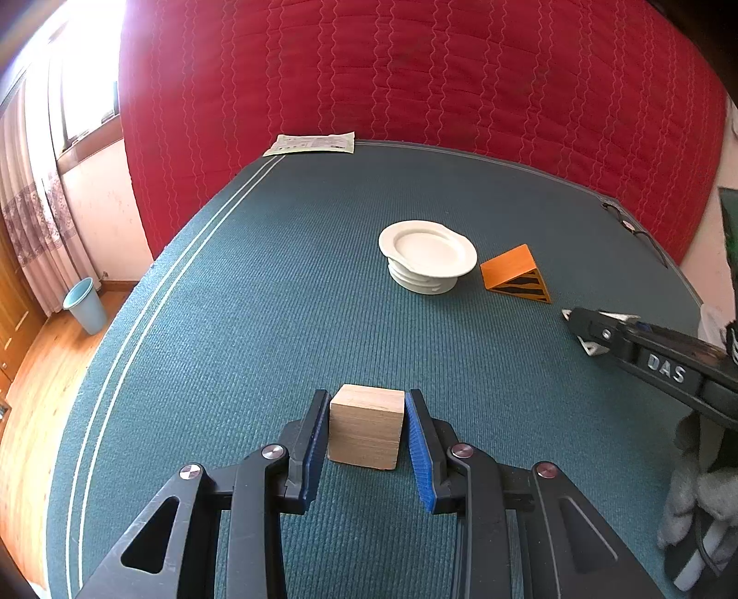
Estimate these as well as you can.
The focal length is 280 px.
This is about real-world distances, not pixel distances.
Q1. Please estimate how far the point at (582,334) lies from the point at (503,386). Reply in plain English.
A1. Approximately 3 in.

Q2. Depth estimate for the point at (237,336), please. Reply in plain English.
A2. Looks like 6 in.

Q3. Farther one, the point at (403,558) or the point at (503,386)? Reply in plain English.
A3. The farther one is the point at (503,386).

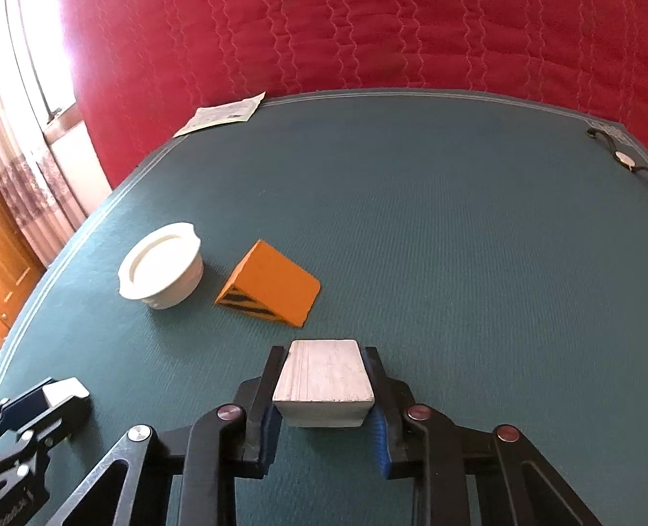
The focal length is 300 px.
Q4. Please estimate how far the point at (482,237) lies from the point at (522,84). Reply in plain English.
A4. Approximately 15 in.

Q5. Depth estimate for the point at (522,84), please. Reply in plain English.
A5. Looks like 13 in.

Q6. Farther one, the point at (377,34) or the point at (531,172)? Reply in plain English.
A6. The farther one is the point at (377,34).

